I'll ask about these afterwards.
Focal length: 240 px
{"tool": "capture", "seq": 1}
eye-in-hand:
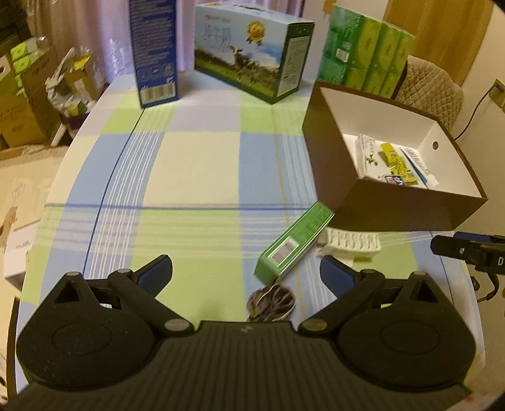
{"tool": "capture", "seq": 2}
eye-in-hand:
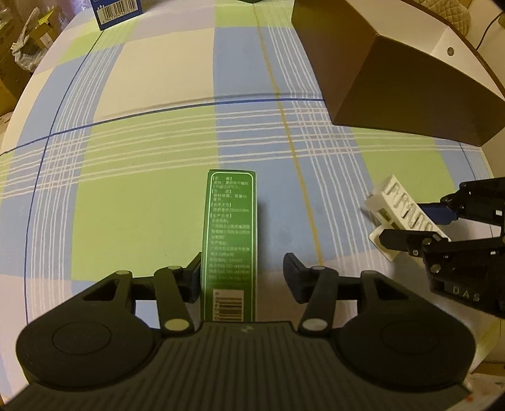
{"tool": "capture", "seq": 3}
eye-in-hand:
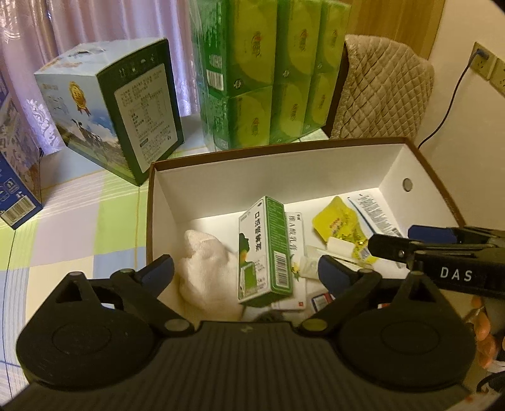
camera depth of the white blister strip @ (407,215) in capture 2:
15.7 cm.
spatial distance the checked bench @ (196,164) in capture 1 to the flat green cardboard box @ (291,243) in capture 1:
20.9 cm.
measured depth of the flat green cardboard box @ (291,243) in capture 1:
25.8 cm.
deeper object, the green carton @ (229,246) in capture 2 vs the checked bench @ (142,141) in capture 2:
The checked bench.
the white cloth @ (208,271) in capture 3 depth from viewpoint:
22.9 cm.
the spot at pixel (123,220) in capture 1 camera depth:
30.4 cm.
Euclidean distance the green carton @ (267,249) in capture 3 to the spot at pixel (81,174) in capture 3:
36.7 cm.
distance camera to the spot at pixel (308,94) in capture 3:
35.9 cm.
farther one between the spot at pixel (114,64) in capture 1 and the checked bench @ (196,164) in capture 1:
The spot at pixel (114,64) in capture 1.
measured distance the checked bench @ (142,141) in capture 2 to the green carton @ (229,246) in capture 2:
15.1 cm.
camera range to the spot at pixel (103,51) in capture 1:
100.1 cm.
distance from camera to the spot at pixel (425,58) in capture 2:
12.8 cm.
